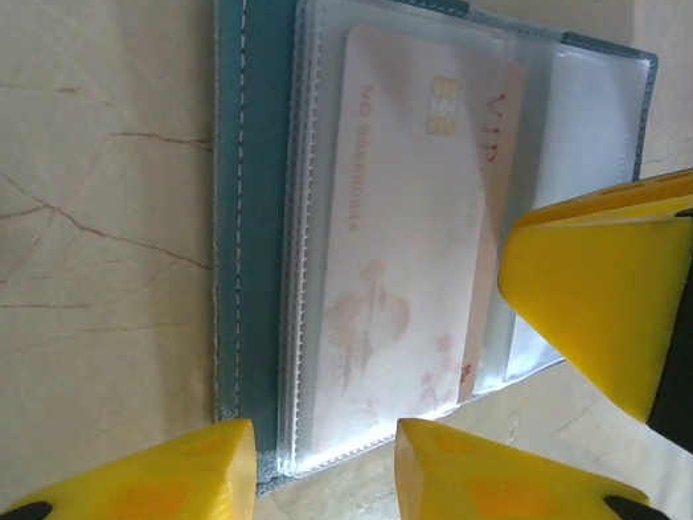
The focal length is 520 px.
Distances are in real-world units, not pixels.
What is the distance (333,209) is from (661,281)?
55mm

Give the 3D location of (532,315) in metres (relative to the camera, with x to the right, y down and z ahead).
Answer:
(0.037, 0.011, 0.106)

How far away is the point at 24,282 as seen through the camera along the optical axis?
0.246 ft

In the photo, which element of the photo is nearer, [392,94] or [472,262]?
[392,94]

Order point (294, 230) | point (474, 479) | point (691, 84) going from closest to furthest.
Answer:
1. point (474, 479)
2. point (294, 230)
3. point (691, 84)

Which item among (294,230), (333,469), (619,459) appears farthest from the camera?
(619,459)

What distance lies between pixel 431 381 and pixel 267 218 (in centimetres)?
6.2

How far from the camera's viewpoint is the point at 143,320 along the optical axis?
8.8 centimetres

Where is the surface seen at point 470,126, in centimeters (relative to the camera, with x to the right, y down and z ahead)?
(2.7, -3.0, 11.6)

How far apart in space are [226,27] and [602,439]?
0.24 meters

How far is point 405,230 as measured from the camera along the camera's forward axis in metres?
0.11

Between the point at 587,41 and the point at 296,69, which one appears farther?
the point at 587,41

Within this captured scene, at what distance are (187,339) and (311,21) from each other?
6.0cm

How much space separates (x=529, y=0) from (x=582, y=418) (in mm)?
166

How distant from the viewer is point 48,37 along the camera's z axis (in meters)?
0.07

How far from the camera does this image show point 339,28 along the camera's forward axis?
0.291 ft

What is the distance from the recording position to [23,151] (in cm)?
7.1

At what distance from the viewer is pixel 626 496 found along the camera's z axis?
0.07 metres

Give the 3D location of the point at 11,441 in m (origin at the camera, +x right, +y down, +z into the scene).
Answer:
(-0.053, 0.029, 0.079)

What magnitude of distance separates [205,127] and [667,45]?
0.602 feet

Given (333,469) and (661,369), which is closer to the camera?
(661,369)

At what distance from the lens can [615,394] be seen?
0.300 feet

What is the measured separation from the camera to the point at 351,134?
0.312ft
